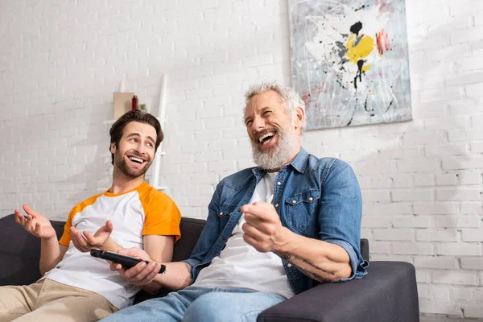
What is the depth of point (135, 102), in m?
3.721
